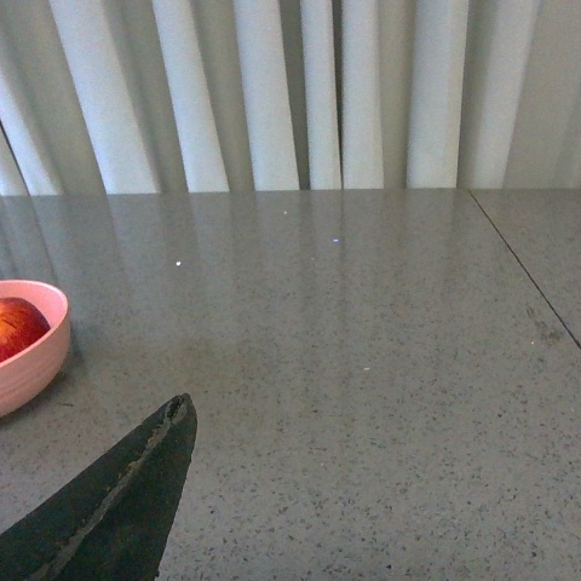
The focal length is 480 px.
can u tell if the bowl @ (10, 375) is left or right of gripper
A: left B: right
A: left
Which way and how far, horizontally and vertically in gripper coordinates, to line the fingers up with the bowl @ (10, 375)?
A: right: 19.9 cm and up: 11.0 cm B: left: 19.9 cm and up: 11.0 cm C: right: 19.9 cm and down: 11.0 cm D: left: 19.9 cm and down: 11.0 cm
D: left: 19.9 cm and down: 11.0 cm
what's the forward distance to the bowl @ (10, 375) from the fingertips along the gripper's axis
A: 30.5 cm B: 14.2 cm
B: 14.2 cm
